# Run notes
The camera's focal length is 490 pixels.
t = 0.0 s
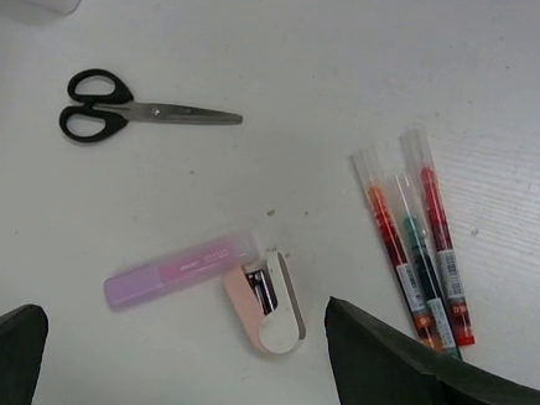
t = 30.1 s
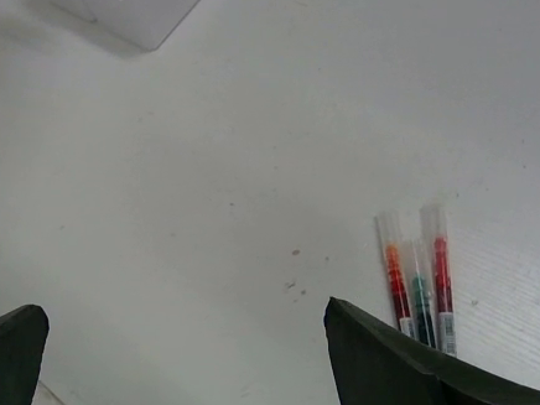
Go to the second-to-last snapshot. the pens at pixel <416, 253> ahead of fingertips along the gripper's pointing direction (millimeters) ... 112
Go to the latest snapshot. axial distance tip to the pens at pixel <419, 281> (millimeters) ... 124
